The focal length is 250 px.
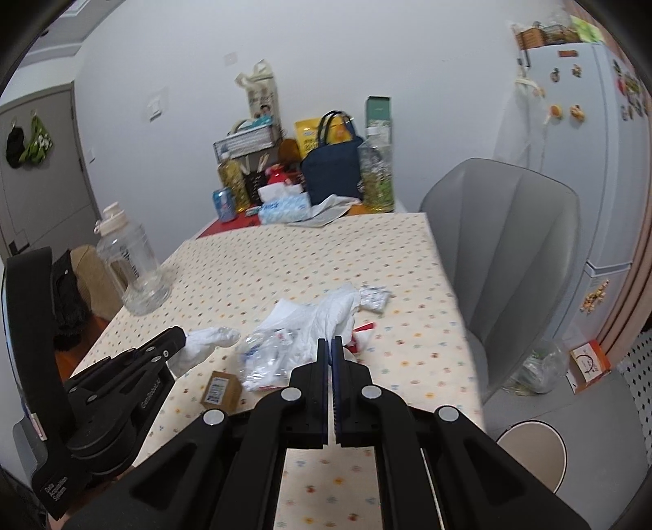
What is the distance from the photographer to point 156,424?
0.220m

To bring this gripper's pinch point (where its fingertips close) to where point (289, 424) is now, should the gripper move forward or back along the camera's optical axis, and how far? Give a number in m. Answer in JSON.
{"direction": "back", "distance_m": 0.060}

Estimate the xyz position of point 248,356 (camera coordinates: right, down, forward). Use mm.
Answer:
(-88, 87, 267)

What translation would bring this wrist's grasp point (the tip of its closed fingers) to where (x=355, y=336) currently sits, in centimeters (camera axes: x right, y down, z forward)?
(3.7, 3.6, 18.6)

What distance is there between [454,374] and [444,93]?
107.1 centimetres

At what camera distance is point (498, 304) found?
0.529 metres

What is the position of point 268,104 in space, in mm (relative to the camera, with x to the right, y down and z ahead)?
(-225, -692, 796)

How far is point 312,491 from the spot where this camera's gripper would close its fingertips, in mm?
154

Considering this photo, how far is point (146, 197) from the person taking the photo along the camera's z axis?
111.9cm

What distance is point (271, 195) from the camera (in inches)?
25.90

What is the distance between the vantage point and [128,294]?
0.395m

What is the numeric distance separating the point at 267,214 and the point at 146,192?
103.7 cm

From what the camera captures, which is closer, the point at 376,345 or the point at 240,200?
the point at 376,345

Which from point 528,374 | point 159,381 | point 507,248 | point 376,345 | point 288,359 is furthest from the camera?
point 528,374

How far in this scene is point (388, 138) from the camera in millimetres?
846

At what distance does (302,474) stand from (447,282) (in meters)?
0.352

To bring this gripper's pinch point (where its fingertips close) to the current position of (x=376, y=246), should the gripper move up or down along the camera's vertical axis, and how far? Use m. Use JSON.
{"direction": "up", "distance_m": 0.103}

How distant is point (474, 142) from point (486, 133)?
82mm

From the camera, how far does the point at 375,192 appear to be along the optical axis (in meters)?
0.632

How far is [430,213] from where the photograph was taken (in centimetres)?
65.1

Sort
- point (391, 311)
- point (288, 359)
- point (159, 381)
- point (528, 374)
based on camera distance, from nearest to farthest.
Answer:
point (159, 381)
point (288, 359)
point (391, 311)
point (528, 374)

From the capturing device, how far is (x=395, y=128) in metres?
0.871

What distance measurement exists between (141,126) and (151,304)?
1.177 m

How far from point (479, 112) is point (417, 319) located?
104.0 cm

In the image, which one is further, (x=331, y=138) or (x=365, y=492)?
(x=331, y=138)

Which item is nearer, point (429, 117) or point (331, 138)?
point (331, 138)

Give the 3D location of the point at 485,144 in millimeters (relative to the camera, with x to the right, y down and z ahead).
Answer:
(714, -605, 832)
